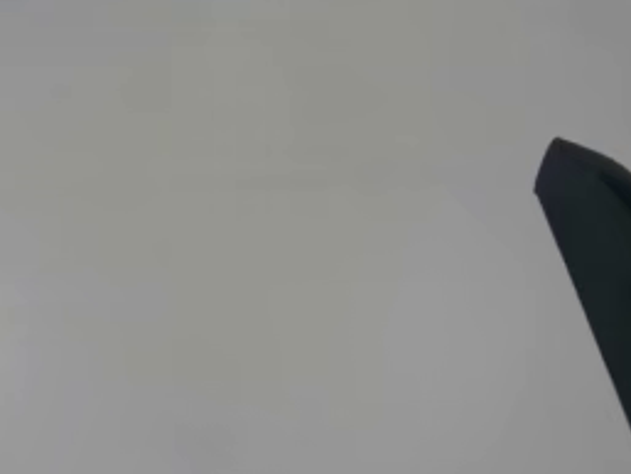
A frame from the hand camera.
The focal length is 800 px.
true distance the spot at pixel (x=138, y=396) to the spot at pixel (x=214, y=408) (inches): 1.0
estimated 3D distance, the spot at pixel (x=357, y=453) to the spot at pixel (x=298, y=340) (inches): 1.7
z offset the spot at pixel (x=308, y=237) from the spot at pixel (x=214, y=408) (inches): 2.3
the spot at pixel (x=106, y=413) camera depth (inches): 9.7
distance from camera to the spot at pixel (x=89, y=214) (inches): 12.0
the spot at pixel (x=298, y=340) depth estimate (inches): 11.0
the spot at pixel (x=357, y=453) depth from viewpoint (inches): 10.0
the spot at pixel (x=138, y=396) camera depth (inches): 10.0
